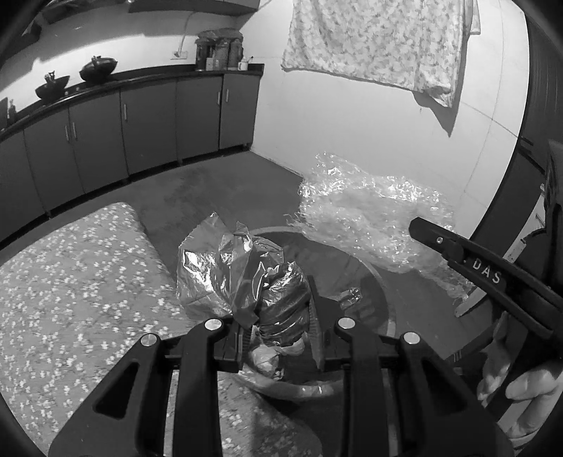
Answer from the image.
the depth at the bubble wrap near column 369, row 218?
141 millimeters

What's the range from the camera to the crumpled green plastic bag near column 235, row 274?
88 millimeters

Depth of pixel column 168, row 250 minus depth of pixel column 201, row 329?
830 millimeters

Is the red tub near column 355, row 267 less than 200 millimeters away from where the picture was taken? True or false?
false

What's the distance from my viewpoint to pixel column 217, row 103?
1390 millimeters

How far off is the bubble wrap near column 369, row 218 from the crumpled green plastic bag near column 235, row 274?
100 millimeters

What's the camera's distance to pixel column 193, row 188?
1318 millimeters

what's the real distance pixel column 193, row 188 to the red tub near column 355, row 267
1246 millimeters

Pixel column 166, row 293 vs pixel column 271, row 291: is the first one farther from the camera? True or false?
true

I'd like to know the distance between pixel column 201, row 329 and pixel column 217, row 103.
1712 millimeters

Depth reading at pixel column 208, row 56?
1364 millimeters

